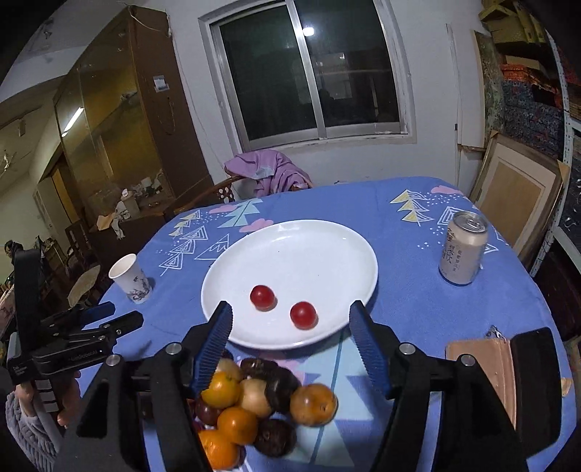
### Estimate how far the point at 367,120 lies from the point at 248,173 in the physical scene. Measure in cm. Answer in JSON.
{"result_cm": 81.8}

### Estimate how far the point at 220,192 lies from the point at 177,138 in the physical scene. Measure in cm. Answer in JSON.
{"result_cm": 45.7}

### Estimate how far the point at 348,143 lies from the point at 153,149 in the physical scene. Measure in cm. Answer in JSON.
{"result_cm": 112.0}

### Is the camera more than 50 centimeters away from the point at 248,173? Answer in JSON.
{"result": true}

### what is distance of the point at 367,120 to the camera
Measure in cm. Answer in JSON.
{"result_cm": 119.2}

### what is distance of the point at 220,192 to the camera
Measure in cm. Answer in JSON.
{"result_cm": 120.0}

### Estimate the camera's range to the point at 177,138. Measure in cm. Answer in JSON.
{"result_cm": 110.4}

